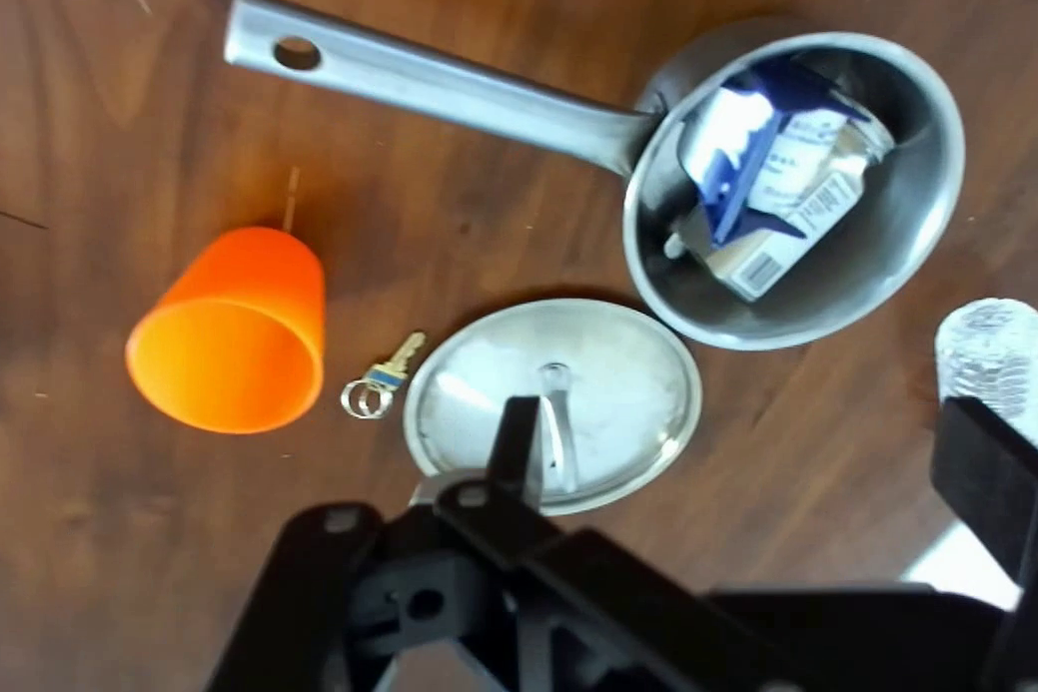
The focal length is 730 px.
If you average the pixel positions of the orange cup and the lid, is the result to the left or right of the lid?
left
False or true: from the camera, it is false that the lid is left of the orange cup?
true
